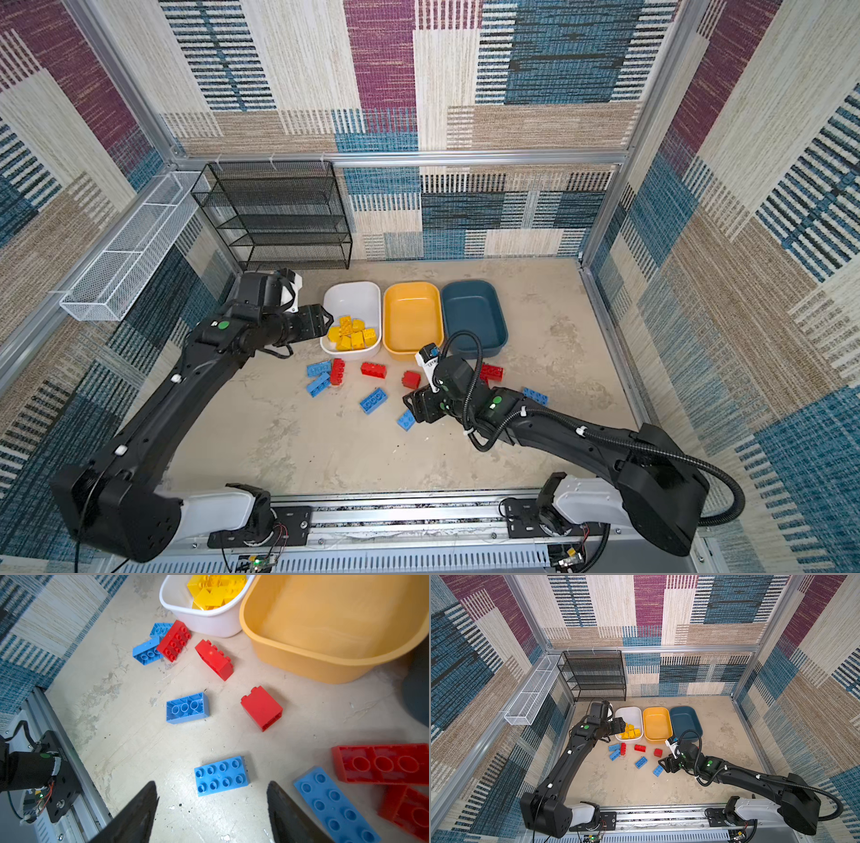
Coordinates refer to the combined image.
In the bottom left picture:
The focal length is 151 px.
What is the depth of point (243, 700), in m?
0.192
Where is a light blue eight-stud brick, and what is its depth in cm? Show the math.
Location: (222, 776)
Endpoints: (195, 782), (246, 770)
Apparent span = sqrt((246 - 195)^2 + (782 - 770)^2) = 52 px
Actual span: about 6.7 cm
Distance from the camera = focal length * actual span / apparent span = 151 * 6.7 / 52 = 19.5 cm
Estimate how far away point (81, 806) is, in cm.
27.2
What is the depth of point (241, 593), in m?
0.191
